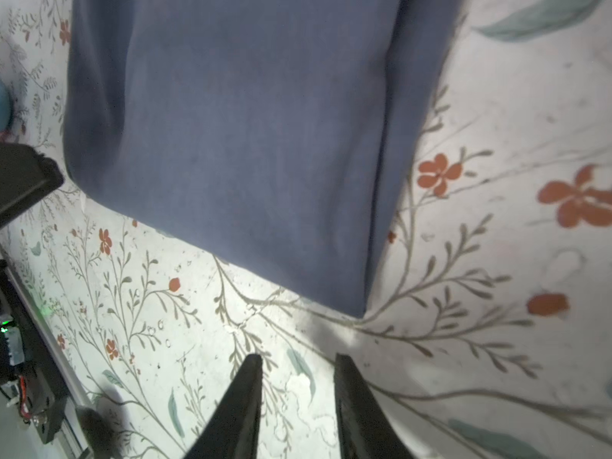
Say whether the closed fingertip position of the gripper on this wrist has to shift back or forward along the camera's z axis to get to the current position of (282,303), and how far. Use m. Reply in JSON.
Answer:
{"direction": "forward", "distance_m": 0.024}

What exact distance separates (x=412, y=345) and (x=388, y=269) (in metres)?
0.027

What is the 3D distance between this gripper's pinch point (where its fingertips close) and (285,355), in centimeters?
2.7

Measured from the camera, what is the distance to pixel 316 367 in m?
0.114

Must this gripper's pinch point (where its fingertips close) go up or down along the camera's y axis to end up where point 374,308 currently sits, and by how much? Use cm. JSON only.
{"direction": "up", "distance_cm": 2.1}

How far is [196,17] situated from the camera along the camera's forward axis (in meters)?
0.104

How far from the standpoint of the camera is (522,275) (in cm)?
8.0

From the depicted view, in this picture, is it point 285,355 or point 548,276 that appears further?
point 285,355

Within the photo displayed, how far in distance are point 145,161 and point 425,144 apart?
0.142 m

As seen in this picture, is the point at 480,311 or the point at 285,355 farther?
the point at 285,355

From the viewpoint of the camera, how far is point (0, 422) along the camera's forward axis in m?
0.345

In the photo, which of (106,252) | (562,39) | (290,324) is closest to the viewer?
(562,39)

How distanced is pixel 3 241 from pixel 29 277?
0.085m

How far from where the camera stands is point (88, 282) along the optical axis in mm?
206

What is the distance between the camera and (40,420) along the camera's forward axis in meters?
0.243

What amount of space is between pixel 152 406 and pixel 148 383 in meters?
0.015

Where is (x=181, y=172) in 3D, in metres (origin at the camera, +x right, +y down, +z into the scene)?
(-0.063, -0.027, 0.128)

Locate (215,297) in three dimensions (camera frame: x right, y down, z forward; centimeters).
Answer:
(-4.9, 3.4, 13.9)

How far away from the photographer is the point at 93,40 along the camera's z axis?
0.126 meters

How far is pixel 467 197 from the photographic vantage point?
0.085m

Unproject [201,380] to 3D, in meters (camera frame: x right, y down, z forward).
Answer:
(-0.062, 0.082, 0.150)

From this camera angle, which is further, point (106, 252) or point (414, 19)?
point (106, 252)

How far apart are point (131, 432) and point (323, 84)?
254 millimetres

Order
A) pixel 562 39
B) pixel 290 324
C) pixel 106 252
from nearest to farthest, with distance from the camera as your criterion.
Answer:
pixel 562 39
pixel 290 324
pixel 106 252

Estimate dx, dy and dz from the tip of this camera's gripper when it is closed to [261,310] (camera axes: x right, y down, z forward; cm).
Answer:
(-1.9, -1.2, 3.0)

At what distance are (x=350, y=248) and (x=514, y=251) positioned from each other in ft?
0.166

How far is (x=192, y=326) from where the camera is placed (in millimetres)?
150
